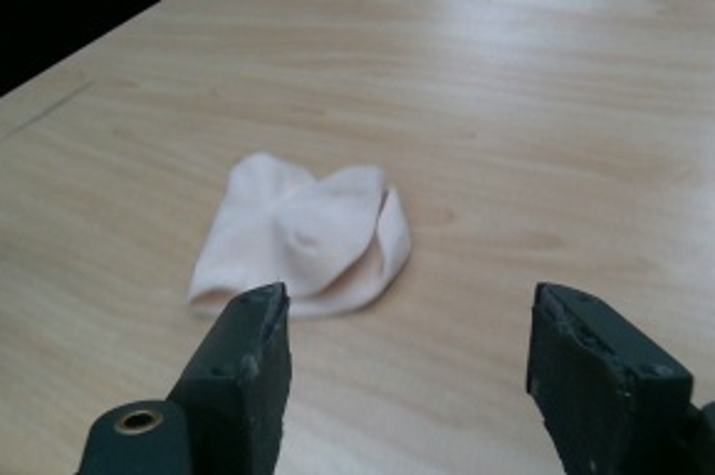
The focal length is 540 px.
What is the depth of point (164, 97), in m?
0.387
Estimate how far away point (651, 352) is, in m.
0.074
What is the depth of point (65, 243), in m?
0.291
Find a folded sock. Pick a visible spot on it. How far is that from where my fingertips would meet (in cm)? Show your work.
Where the fingertips would meet: pixel (410, 327), depth: about 11.2 cm
Folded sock: pixel (308, 248), depth: about 21.8 cm
Ahead = object depth - fingertip depth = 21.8 - 11.2 = 10.6 cm
Right of the fingertips: about -3.3 cm
Down from the fingertips: about -2.6 cm
Total distance = sqrt(ahead^2 + right^2 + down^2) = sqrt(10.6^2 + (-3.3)^2 + (-2.6)^2) = 11.4 cm
